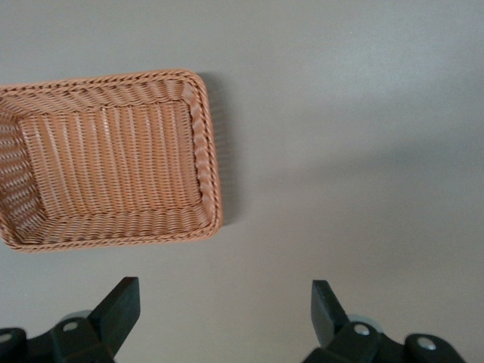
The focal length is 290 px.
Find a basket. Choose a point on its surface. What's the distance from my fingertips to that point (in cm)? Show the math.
Where the fingertips would meet: at (225, 295), depth ≈ 16.4 cm
Basket: at (108, 162), depth ≈ 47.4 cm
Forward = object depth - fingertip depth = 47.4 - 16.4 = 31.0 cm
Right of the fingertips ≈ -21.0 cm
Down from the fingertips ≈ -9.9 cm
Distance = √(forward² + right² + down²) = √(31.0² + (-21.0)² + (-9.9)²) = 38.7 cm
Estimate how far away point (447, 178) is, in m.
0.483
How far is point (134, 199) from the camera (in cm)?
48.9
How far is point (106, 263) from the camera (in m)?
0.520
